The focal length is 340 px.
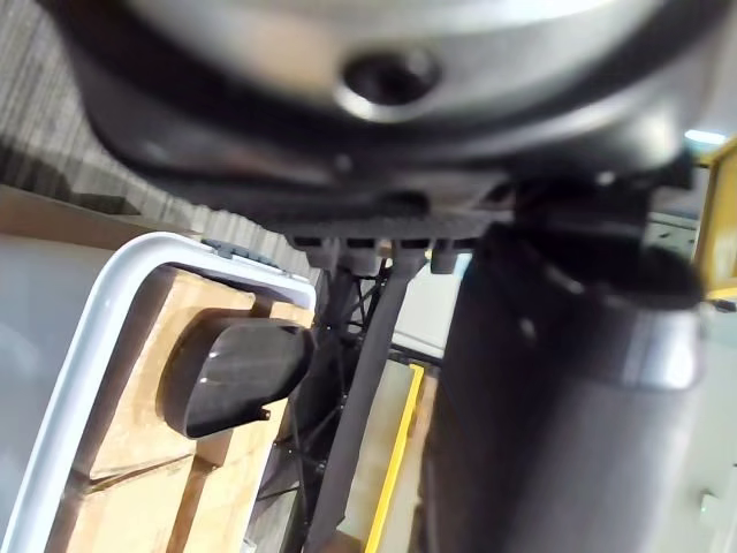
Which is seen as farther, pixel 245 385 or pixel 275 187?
pixel 245 385

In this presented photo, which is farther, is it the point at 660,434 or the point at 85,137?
the point at 85,137

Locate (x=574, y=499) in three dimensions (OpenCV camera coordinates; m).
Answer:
(0.024, 0.026, 0.045)

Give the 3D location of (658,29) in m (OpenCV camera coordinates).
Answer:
(0.031, -0.031, 0.040)

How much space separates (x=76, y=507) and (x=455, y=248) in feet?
1.460

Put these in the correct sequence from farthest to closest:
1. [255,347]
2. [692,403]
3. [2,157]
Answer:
[2,157], [255,347], [692,403]

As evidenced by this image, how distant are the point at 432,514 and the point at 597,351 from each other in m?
0.041

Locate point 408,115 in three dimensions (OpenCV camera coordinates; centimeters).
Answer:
(0.3, -2.4, 4.6)

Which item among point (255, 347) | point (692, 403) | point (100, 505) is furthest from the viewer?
point (255, 347)

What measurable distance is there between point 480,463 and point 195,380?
0.369 m

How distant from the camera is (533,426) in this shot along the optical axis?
46 mm

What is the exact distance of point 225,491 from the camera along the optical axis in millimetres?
561

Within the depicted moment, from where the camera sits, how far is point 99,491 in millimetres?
341

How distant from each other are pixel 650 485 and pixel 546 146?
0.151 ft

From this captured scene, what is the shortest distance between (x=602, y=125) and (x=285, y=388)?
0.587 m

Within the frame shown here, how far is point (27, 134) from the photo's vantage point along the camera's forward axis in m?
0.612

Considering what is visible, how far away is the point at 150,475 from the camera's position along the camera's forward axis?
1.310ft

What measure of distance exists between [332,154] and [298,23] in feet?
0.050

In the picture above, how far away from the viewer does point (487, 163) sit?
50 mm

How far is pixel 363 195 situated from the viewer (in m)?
0.057

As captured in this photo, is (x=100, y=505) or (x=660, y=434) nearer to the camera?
(x=660, y=434)

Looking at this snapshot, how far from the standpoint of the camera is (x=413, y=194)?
5.7 centimetres

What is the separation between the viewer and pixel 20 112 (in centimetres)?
59.1
